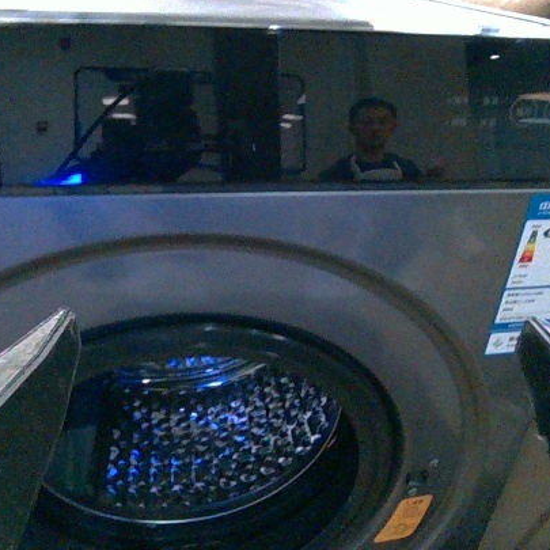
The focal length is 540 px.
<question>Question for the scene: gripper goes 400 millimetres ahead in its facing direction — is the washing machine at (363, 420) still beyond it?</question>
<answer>No</answer>
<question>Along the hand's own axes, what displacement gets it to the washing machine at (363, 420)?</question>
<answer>Right: 0.084 metres, down: 0.272 metres, forward: 0.214 metres</answer>
